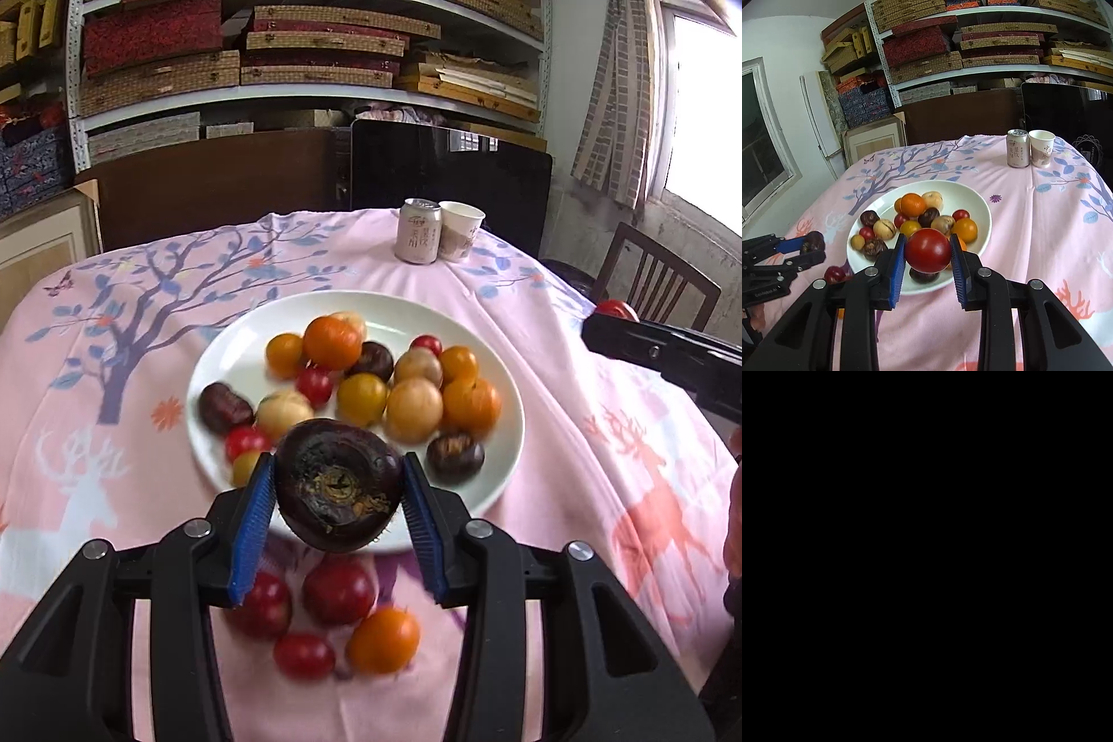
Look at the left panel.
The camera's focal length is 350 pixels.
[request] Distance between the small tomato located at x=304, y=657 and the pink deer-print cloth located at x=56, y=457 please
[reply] ~24.5cm
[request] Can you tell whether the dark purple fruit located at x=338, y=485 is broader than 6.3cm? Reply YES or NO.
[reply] NO
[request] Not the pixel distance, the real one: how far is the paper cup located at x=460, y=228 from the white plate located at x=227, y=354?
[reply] The distance is about 38.7cm.
